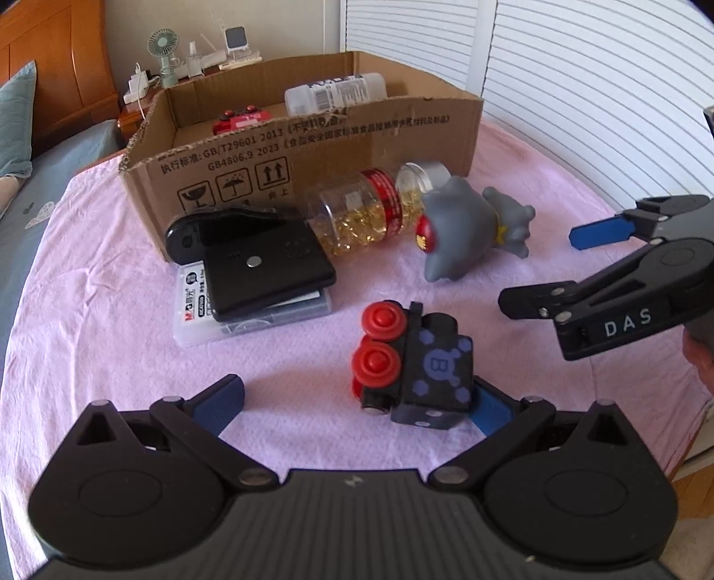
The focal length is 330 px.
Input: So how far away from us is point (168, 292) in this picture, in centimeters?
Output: Approximately 18.7 cm.
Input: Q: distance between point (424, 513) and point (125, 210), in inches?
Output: I'd say 12.5 in.
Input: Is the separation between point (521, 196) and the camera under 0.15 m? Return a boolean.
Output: False
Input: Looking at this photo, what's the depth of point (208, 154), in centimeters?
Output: I'd estimate 15.8 cm.
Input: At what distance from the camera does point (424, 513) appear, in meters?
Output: Depth: 0.049 m.
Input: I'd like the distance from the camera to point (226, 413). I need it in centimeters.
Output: I'd estimate 12.2 cm.
